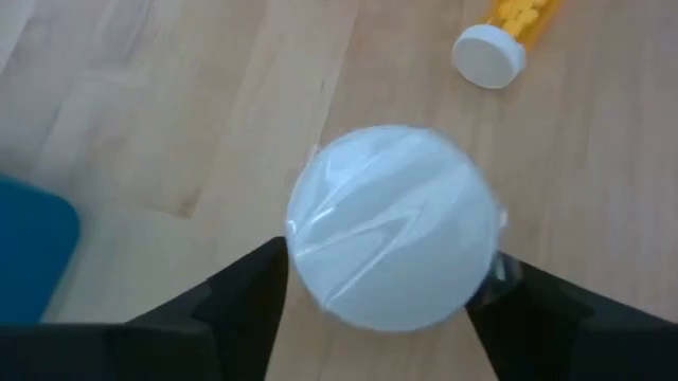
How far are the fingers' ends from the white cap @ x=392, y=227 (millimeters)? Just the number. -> 42
